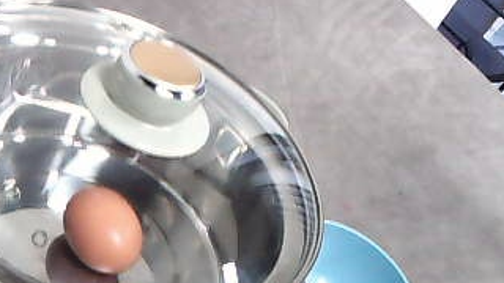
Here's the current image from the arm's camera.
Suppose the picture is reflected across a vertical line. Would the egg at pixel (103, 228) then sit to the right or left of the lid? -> left
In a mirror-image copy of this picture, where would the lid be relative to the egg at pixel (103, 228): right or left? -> right
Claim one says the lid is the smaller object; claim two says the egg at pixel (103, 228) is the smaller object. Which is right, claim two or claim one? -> claim two
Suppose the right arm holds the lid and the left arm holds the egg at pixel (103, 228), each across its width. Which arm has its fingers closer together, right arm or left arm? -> left arm
